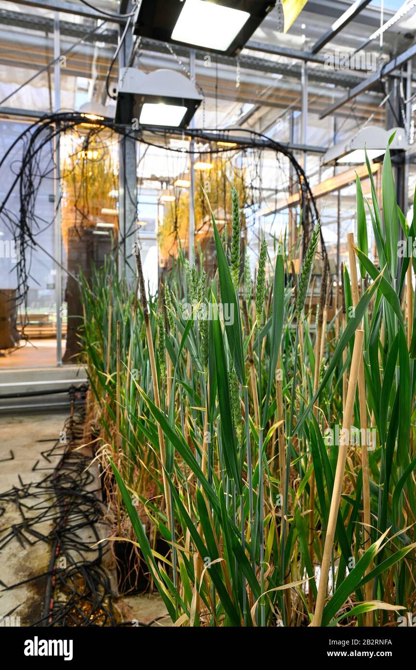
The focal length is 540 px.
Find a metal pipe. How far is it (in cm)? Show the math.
Position in the image: (58, 199)
Edges: (56, 11), (58, 362)
Size in pixels = √((58 - 56)² + (362 - 11)²) = 351 px
Real size ≈ 262.2 cm
Distance = focal length · real size / size in pixels = 540 · 262.2 / 351 = 403.4 cm
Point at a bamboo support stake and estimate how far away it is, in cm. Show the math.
Position in the image: (362, 425)
Edges: (352, 233), (370, 623)
Size in pixels = √((370 - 352)² + (623 - 233)²) = 390 px
Real size ≈ 79.2 cm
Distance = focal length · real size / size in pixels = 540 · 79.2 / 390 = 109.7 cm
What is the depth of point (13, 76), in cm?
394.9
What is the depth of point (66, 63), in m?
4.108
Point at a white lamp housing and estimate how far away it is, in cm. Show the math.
Position in the image: (156, 99)
Edges: (117, 95), (201, 101)
Size in pixels = √((201 - 117)² + (101 - 95)²) = 84 px
Real size ≈ 42.6 cm
Distance = focal length · real size / size in pixels = 540 · 42.6 / 84 = 273.9 cm
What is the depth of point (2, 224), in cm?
386.4
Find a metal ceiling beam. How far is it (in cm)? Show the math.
Position in the image: (259, 63)
Edges: (140, 44), (359, 82)
Size in pixels = √((359 - 140)² + (82 - 44)²) = 222 px
Real size ≈ 196.6 cm
Distance = focal length · real size / size in pixels = 540 · 196.6 / 222 = 478.2 cm
